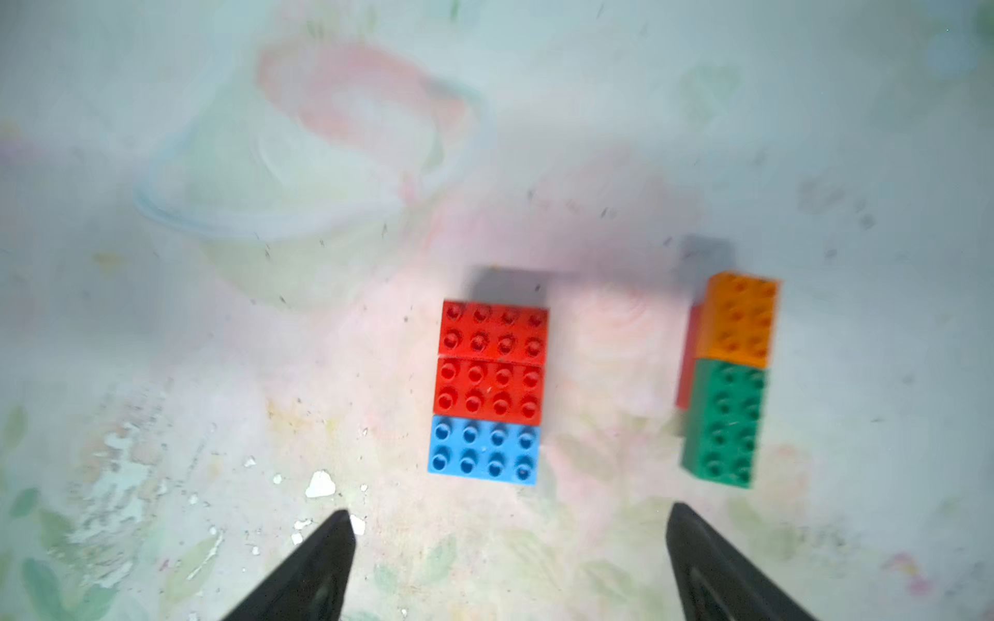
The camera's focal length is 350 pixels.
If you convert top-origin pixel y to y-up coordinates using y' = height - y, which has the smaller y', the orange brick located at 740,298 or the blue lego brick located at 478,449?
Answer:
The blue lego brick
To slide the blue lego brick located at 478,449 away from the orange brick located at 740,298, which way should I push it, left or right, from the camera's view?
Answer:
Left
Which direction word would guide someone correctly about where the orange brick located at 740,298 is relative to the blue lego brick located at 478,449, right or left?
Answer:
Right
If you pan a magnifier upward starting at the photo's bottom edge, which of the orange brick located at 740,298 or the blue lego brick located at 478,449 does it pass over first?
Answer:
The blue lego brick
